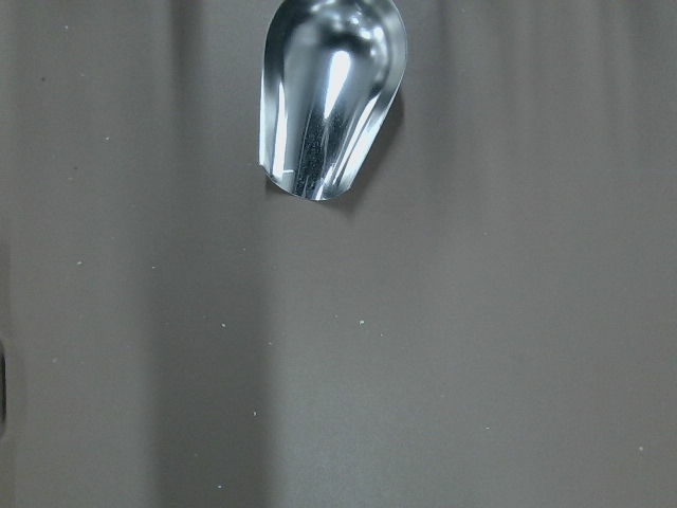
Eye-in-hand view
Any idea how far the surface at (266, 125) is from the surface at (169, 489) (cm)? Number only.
27.5
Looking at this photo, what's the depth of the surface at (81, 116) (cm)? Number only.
37.0
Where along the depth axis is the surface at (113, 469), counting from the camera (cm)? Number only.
36.2
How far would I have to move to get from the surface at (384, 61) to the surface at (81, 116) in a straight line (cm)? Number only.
23.0
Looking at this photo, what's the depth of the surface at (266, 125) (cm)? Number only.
34.2
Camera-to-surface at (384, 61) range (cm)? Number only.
33.7
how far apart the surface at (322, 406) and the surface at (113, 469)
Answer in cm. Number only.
16.1
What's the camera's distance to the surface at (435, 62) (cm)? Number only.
36.7
